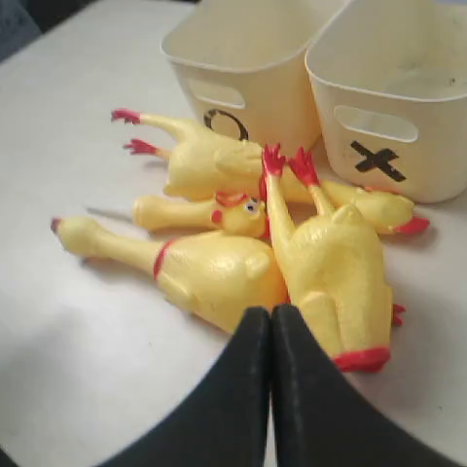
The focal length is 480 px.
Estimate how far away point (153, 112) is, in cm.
71.1
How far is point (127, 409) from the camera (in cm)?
41.8
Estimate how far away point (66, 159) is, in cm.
68.1
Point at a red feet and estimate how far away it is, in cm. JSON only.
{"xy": [302, 164], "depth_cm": 48.5}
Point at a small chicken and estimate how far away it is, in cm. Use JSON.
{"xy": [329, 257], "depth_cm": 36.7}
